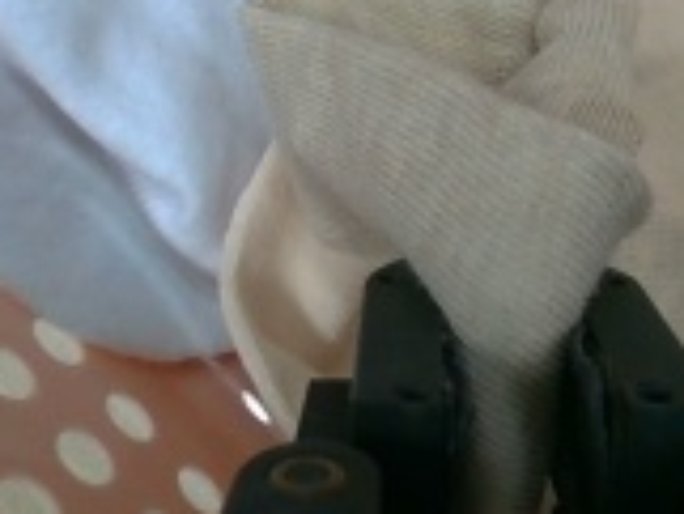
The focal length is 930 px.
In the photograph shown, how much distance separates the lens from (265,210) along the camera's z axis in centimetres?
13.6

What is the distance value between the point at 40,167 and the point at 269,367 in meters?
0.05

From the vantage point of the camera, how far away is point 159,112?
13.0 centimetres

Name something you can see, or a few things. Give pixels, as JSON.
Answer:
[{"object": "beige sock", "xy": [473, 129]}]

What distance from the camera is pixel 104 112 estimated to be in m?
0.13

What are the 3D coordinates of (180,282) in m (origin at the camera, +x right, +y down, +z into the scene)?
(-0.025, 0.004, 0.148)

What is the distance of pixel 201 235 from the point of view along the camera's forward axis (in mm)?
135

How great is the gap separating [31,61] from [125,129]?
0.56 inches

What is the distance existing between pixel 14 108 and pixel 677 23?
0.10 m

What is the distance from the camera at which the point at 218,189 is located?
135 millimetres

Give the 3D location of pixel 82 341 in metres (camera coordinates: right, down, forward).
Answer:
(-0.038, 0.013, 0.142)

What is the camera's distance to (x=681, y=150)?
13.9cm

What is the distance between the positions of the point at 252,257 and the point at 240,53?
0.095ft

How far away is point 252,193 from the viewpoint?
135 mm

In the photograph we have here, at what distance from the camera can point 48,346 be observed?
0.13 m
